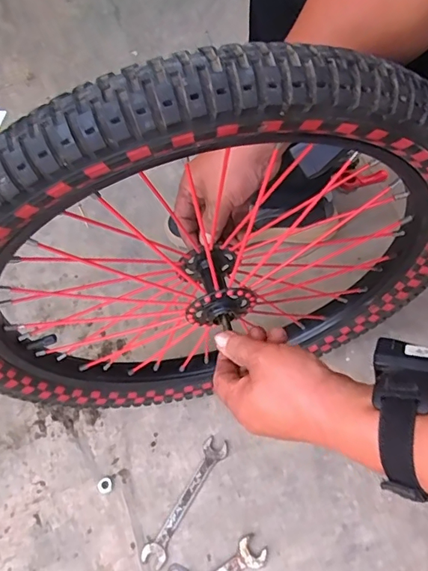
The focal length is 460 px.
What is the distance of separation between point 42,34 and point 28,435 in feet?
2.733

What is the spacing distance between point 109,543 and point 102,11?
3.272 feet

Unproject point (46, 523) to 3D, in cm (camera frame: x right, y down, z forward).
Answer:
(-20.8, 28.8, 62.3)

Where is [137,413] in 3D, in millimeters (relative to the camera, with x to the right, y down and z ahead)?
(-106, 170, 673)

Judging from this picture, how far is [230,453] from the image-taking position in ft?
2.124

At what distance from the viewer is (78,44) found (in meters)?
0.940

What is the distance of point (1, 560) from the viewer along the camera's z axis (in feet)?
1.999

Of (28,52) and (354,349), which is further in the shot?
(28,52)

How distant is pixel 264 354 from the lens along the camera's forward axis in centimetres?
37.5

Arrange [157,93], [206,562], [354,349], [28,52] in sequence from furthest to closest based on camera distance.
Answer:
[28,52] → [354,349] → [206,562] → [157,93]

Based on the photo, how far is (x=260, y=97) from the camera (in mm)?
240

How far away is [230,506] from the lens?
2.056 ft

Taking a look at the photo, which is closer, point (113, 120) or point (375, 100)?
point (113, 120)

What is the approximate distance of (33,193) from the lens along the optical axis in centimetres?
25.8

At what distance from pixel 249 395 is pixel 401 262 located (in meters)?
0.241

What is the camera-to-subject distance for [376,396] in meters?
0.324

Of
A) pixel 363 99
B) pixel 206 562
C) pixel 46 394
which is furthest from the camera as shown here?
pixel 206 562

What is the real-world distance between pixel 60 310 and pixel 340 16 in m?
0.585

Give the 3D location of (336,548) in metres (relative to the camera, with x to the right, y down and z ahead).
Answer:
(0.144, 0.304, 0.609)

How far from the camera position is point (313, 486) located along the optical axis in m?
0.636

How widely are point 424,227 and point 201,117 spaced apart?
0.923 ft

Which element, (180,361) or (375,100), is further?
(180,361)

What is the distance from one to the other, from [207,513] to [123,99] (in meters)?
0.540
